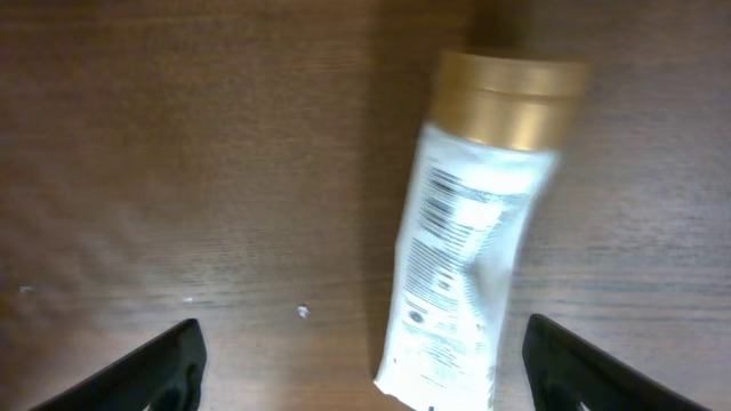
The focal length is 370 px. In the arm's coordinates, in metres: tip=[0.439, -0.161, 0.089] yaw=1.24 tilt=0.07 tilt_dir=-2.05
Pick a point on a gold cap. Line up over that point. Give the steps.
Gold cap: at (506, 98)
Where the gripper would land: (379, 194)
Offset right in the picture ~ 0.041 m
Offset up in the picture ~ 0.052 m
Picture right, in the arm's axes = (cos(yaw), sin(yaw)) = (cos(1.24), sin(1.24)) = (0.325, 0.946)
Picture up, in the arm's axes = (-sin(yaw), cos(yaw)) = (-0.946, 0.325)
Move = offset right * picture right + offset up * picture up = 0.041 * (0.325, 0.946) + 0.052 * (-0.946, 0.325) = (-0.036, 0.056) m
Target = tip + move = (0.439, -0.161) + (-0.036, 0.056) = (0.403, -0.105) m
Length of the move = sqrt((-0.036)**2 + 0.056**2) = 0.067 m
Already lined up (within 0.02 m)? 0.067 >= 0.02, so no
